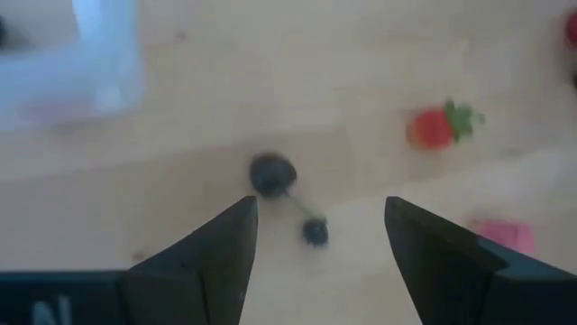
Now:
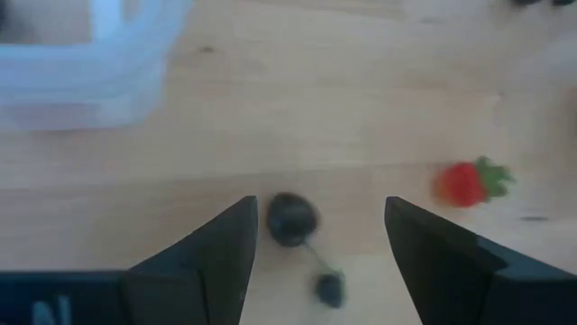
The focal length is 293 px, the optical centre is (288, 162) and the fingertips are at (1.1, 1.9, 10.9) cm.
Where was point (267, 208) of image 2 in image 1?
[249, 169]
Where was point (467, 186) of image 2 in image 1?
[439, 130]
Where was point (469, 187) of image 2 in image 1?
[441, 130]
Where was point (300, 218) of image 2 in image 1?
[280, 174]
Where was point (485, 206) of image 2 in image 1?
[458, 146]
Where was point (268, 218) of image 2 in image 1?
[250, 177]
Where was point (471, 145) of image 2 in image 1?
[441, 90]
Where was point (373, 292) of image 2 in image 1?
[355, 232]
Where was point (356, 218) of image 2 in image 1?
[334, 169]
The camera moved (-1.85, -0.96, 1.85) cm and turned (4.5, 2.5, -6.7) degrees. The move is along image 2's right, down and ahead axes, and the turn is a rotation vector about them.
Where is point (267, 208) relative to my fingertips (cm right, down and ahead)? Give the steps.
Match in image 1: (249, 169)
Lens distortion: small
With the camera's turn undone = (249, 169) rotated by (-4.5, -2.5, 6.7) degrees = (234, 187)
Parallax in x = 234 - 267 = -33 px
Pixels from centre = 234 - 288 = -54 px
Depth = (focal length * move right - pixels from centre * move ahead) / parallax = (293 * (-1.85) - (-54) * 1.85) / (-33) = (-542.05 - (-99.9)) / (-33) = -442.15 / (-33) = 13.4 cm
Right of the camera = (x - centre x) * depth / focal length = (267 - 288) * 13.4 / 293 = -1.0 cm
Down from the camera = (y - centre y) * depth / focal length = (208 - 162) * 13.4 / 293 = 2.1 cm
Offset = (right, down, depth) - fingertips = (-1.0, 2.1, 13.4) - (1.1, 1.9, 10.9) = (-2.1, 0.2, 2.5) cm
Between the fingers? no
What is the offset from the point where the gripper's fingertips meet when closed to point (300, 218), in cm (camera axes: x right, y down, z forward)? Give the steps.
Match in image 1: (280, 174)
Lens distortion: small
With the camera's turn undone = (280, 174) rotated by (-4.5, -2.5, 6.7) degrees = (264, 195)
Parallax in x = 264 - 300 = -36 px
Pixels from centre = 264 - 288 = -24 px
Depth = (focal length * move right - pixels from centre * move ahead) / parallax = (293 * (-1.85) - (-24) * 1.85) / (-36) = (-542.05 - (-44.4)) / (-36) = -497.65 / (-36) = 13.8 cm
Right of the camera = (x - centre x) * depth / focal length = (300 - 288) * 13.8 / 293 = 0.6 cm
Down from the camera = (y - centre y) * depth / focal length = (218 - 162) * 13.8 / 293 = 2.6 cm
Offset = (right, down, depth) - fingertips = (0.6, 2.6, 13.8) - (1.1, 1.9, 10.9) = (-0.5, 0.7, 2.9) cm
Between the fingers? no
